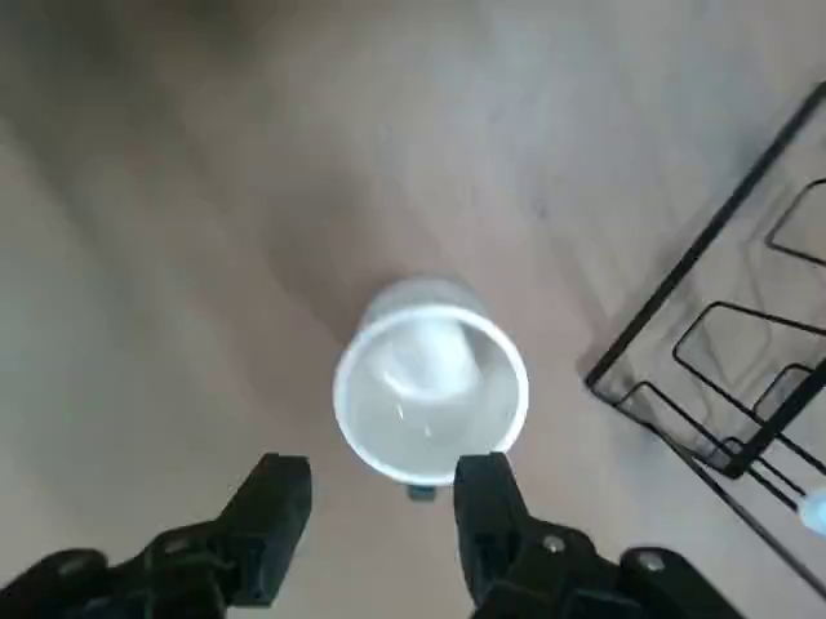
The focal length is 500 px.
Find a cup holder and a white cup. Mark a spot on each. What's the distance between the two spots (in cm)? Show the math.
Cup holder: at (723, 374), depth ≈ 33.2 cm
White cup: at (429, 399), depth ≈ 32.2 cm
Gap across the image ≈ 19.8 cm
Depth gap = 33.2 − 32.2 = 1.0 cm
Straight-line distance = √(gap across the image² + depth gap²) = √(19.8² + 1.0²) = 19.8 cm
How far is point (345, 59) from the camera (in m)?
0.28
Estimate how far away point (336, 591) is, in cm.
38.0
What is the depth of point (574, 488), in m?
0.36
